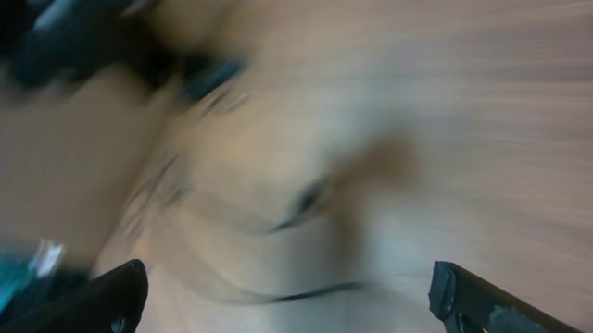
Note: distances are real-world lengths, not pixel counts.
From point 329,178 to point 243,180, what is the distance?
154 mm

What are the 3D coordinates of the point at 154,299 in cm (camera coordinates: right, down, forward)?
(-22.6, 21.7, 48.3)

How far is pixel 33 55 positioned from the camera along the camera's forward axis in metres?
0.220

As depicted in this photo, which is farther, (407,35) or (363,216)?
(407,35)

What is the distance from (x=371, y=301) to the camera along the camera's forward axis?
23.6 centimetres

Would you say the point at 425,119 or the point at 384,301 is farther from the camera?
the point at 425,119

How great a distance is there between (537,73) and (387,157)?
121 mm

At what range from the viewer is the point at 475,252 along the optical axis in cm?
19.8

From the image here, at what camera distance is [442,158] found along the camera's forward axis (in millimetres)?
236

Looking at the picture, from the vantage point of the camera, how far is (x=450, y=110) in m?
0.245

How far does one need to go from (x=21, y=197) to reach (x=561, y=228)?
90.9 centimetres

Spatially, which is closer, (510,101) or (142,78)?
(510,101)

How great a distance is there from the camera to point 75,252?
2.478 feet

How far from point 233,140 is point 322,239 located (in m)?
0.254

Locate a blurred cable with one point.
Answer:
(306, 295)

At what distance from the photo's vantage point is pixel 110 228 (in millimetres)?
781

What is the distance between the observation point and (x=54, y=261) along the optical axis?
731 millimetres

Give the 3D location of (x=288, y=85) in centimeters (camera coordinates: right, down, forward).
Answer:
(-0.7, -11.4, 42.6)
